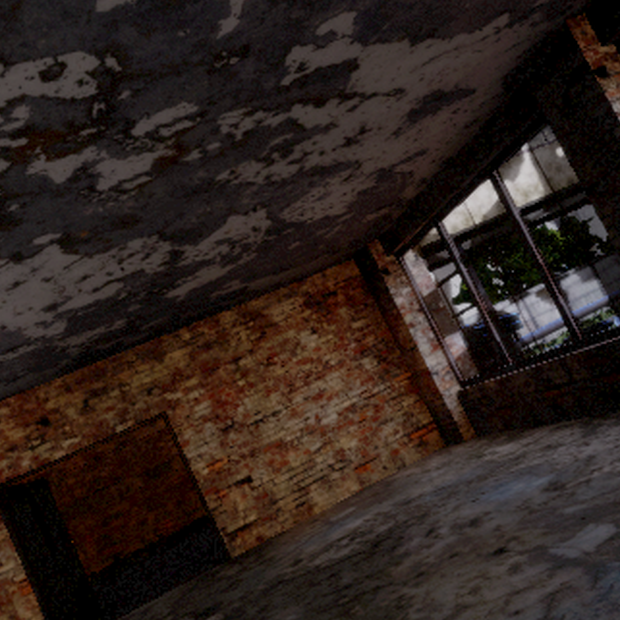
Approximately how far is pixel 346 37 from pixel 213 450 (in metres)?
6.03

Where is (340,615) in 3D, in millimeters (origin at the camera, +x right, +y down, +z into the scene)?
(200, 2064, 3981)

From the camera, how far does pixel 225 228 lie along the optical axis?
5.85 m

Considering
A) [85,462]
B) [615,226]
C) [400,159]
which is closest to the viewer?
[615,226]

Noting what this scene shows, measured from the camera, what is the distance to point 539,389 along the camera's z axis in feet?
23.7

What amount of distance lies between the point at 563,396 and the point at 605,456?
2.08 m

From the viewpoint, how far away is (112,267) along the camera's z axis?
542 centimetres

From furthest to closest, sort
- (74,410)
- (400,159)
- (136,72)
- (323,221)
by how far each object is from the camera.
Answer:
(74,410)
(323,221)
(400,159)
(136,72)

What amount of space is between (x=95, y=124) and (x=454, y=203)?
5.11 m

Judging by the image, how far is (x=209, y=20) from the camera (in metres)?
3.09

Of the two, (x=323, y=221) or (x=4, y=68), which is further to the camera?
(x=323, y=221)

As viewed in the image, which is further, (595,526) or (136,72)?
(595,526)

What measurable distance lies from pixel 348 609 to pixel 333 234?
4839mm

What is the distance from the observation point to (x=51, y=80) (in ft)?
9.61

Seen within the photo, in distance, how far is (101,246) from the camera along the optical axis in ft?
16.1

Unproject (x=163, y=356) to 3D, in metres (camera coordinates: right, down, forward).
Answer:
(-2.09, 0.69, 8.61)

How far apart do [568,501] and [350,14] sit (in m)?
3.40

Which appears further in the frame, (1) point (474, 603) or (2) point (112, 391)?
(2) point (112, 391)

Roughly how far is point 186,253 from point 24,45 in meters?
3.38

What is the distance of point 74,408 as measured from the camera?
810 centimetres

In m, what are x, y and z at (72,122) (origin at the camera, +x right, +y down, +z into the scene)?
(-1.25, -0.96, 3.29)

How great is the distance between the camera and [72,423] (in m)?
8.04

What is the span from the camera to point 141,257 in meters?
5.53
